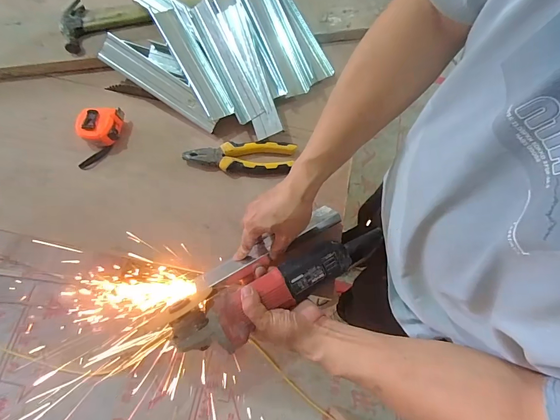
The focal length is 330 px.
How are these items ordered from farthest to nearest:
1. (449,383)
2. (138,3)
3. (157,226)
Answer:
1. (138,3)
2. (157,226)
3. (449,383)

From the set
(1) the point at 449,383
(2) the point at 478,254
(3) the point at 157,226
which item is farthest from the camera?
(3) the point at 157,226

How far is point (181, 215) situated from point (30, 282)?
103.4 cm

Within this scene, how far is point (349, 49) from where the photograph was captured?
25.80 inches

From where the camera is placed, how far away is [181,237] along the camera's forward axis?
0.540 meters

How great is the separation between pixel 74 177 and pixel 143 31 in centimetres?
30.6

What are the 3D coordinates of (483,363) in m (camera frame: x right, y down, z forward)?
(0.199, 0.151, 0.324)

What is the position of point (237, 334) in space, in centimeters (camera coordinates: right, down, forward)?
(-5.5, 16.1, 43.0)

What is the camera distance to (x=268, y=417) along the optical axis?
1116 millimetres

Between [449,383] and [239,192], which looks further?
[239,192]

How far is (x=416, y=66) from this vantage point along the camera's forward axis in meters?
0.338

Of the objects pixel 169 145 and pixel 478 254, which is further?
pixel 169 145

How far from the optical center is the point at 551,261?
19.0 cm

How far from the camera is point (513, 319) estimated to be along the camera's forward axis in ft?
0.778

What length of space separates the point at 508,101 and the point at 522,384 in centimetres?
24.6

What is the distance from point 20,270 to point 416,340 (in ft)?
4.591

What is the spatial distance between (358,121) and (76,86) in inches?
21.41

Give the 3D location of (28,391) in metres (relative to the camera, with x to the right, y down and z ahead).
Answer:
(-0.856, 0.617, 1.126)

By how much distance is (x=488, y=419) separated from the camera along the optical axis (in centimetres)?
27.8

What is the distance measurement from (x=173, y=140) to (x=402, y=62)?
1.329 feet

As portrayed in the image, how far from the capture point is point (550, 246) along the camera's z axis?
0.191 m

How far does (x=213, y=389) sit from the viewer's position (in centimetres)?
115.4
